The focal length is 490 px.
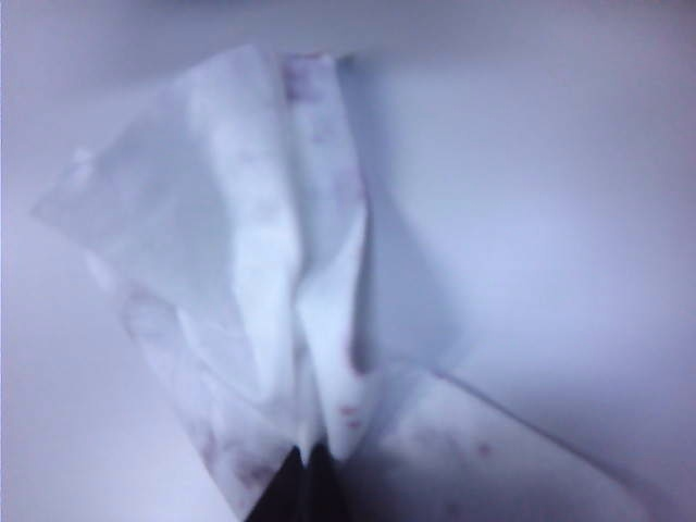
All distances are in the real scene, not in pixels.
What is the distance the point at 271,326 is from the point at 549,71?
91 mm

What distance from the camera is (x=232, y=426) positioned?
12.2 centimetres

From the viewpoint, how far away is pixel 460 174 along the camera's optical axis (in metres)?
0.119

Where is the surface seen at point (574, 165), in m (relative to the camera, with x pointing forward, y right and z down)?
(0.111, 0.049, -0.021)

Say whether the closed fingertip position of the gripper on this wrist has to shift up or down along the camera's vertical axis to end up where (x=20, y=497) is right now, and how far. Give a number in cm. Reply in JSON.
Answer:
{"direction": "down", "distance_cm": 3.4}

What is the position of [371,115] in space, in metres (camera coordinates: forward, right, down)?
(0.131, 0.005, -0.038)

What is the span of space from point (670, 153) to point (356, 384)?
0.085 m

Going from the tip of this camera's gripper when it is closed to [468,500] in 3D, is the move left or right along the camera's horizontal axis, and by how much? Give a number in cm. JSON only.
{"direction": "right", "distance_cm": 3.4}

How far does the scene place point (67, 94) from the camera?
0.565ft

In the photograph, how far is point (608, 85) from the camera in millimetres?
112

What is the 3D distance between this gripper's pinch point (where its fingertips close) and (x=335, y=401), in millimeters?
20

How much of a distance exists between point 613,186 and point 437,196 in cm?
3.8

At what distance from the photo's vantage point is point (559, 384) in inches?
4.07

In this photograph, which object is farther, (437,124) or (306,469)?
(437,124)

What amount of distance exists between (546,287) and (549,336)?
0.035 feet

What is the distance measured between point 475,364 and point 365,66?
0.083 metres

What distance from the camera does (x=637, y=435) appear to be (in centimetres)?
9.7

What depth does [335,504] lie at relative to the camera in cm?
8.0

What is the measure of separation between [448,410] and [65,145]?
0.150 metres

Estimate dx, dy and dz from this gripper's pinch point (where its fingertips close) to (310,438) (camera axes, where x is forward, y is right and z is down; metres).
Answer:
(0.017, -0.001, 0.004)

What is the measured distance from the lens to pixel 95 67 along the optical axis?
0.556 ft

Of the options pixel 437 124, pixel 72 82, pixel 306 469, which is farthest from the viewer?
pixel 72 82

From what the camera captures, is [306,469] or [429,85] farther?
[429,85]

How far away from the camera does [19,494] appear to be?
0.148m

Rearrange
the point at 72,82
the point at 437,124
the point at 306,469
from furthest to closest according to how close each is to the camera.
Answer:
the point at 72,82, the point at 437,124, the point at 306,469

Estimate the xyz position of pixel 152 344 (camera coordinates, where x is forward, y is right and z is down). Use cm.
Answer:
(13.7, -5.6, 2.3)
